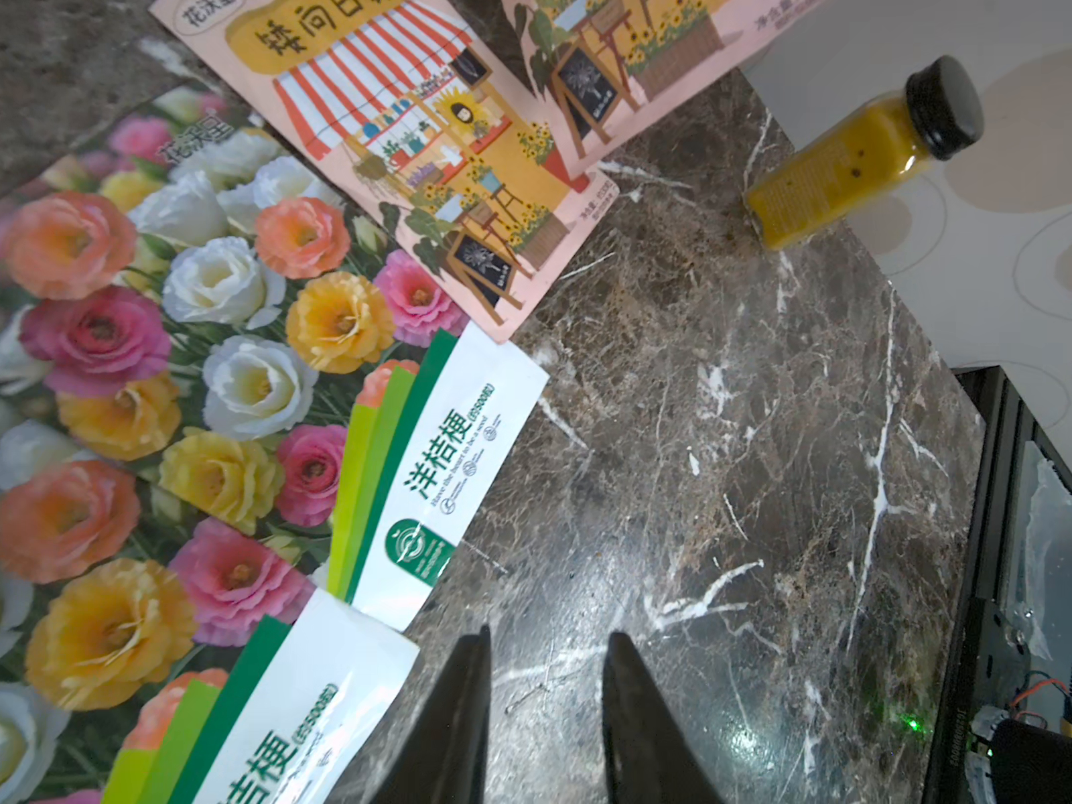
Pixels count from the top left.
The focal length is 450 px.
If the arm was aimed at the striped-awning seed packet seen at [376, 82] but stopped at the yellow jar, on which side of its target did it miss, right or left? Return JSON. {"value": "right"}
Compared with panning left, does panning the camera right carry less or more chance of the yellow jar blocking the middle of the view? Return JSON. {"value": "more"}
